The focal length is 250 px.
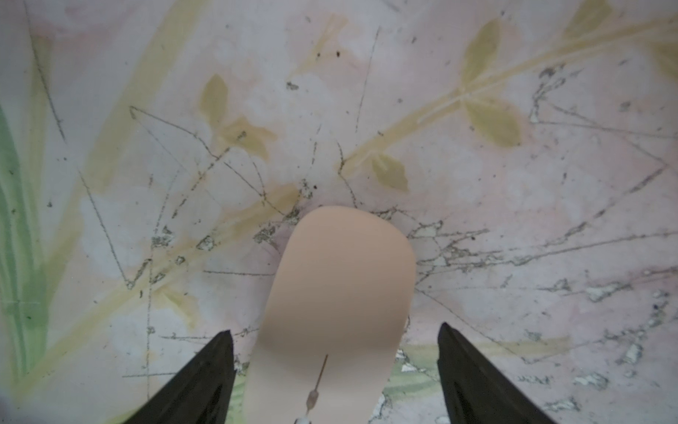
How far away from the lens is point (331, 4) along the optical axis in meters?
0.098

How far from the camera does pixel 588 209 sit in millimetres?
114

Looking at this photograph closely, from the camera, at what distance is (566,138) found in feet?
0.355

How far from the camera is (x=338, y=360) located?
9.4 centimetres

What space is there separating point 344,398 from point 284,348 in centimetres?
2.9

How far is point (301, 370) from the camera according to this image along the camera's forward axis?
0.095 m

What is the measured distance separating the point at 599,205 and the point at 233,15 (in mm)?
177

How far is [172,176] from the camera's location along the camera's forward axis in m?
0.110

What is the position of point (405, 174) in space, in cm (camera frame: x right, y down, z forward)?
(3.0, -1.6, 11.0)

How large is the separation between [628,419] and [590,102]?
15.3 centimetres

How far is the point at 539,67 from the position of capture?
0.338ft

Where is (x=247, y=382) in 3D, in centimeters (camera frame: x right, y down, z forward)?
(-3.5, 6.1, 9.7)

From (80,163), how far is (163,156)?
3.7cm

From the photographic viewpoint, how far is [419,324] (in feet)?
0.402

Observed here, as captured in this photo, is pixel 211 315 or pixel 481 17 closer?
pixel 481 17

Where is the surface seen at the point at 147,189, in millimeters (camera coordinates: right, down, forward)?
(-85, -9, 110)

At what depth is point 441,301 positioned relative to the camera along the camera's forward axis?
0.396 ft

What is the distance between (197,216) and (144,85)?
5.5 centimetres

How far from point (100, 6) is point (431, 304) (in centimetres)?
18.6
